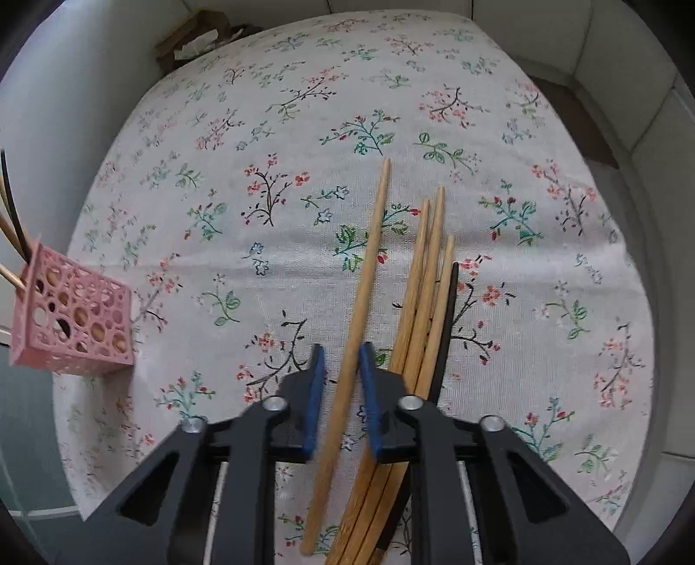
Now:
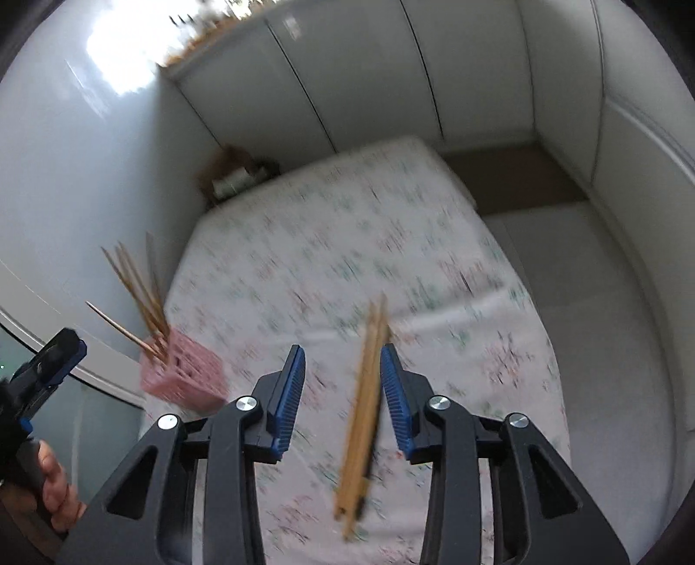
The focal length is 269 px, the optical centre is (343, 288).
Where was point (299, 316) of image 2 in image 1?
[261, 214]
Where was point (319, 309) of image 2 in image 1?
[302, 202]
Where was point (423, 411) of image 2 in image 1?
on the gripper
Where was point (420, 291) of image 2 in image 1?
[506, 203]
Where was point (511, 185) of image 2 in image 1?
hidden
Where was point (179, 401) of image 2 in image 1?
[67, 370]
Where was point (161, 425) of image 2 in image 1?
on the gripper
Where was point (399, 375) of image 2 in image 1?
on the gripper
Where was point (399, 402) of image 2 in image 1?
on the gripper
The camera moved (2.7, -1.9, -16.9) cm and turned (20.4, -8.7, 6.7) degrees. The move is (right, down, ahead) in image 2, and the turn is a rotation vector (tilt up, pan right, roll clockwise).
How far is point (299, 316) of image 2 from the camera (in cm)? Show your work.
In image 1: (261, 214)
Lens distortion: small
Corrected for the turn = (261, 214) rotated by (-20.4, 8.7, -6.7) degrees = (304, 320)
Shift in x = 304 - 299 = 5 px, too small to triangulate
Estimated depth: about 34.2 cm
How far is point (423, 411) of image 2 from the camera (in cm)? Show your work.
In image 1: it moves with the camera, so can't triangulate
Estimated depth: about 7.5 cm
